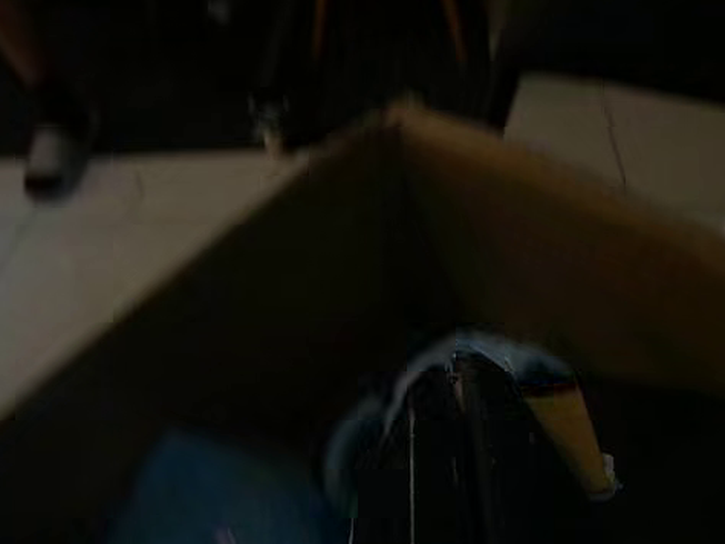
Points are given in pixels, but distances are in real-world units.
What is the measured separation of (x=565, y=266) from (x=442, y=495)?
253mm

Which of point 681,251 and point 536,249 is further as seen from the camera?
point 536,249

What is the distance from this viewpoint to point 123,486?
29.4cm

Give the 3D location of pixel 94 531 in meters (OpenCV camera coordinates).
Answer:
(-0.121, 0.117, 0.290)

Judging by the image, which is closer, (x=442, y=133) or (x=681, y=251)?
(x=681, y=251)

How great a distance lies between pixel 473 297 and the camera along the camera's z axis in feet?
1.24

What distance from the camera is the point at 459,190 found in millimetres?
326

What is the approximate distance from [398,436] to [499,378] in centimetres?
1.8

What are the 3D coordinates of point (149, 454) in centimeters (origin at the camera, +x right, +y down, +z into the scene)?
(-9.9, 8.6, 29.9)

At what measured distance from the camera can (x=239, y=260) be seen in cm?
29.5

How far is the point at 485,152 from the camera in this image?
302 mm

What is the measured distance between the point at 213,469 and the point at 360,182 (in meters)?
0.16

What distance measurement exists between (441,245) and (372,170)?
0.06 m

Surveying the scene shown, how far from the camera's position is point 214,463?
0.982ft

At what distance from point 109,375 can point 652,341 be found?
0.25 m

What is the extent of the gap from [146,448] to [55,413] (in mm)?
53

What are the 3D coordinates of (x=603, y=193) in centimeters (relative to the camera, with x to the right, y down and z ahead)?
(10.5, -3.4, 27.0)

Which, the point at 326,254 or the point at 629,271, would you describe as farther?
the point at 326,254

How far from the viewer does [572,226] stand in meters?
0.28

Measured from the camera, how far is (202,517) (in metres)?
0.28

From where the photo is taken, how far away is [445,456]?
0.08m
